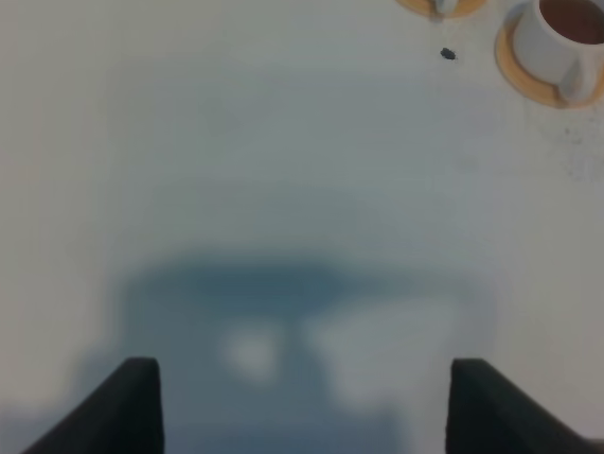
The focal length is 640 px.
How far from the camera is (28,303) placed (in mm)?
329

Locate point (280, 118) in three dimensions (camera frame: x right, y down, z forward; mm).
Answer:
(-13, -66, 387)

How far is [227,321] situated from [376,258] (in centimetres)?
8.9

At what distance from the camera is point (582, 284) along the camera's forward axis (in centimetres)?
36.1

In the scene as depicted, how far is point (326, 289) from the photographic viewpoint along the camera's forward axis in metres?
0.35

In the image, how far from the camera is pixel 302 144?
1.250 ft

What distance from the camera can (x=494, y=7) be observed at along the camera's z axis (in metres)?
0.43

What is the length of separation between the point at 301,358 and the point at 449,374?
3.03 inches

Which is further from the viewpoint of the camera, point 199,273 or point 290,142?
point 290,142

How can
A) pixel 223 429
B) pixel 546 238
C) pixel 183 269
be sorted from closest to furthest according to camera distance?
pixel 223 429 → pixel 183 269 → pixel 546 238

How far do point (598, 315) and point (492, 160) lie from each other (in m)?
0.10

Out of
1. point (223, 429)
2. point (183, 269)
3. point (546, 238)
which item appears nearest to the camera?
point (223, 429)

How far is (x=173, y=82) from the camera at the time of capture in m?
0.39

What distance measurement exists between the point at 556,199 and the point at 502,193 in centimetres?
3.2

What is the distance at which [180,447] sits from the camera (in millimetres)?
308

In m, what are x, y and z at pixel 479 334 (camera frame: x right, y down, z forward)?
(0.094, 0.057, 0.344)

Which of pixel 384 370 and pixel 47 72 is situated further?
pixel 47 72

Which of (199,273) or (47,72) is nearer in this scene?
(199,273)

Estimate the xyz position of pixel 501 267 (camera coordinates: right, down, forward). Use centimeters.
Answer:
(11.1, 2.3, 36.1)

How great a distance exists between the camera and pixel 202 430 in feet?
1.02

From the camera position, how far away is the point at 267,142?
37.9cm

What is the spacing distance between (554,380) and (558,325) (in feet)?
0.10

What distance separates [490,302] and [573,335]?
4.6 cm
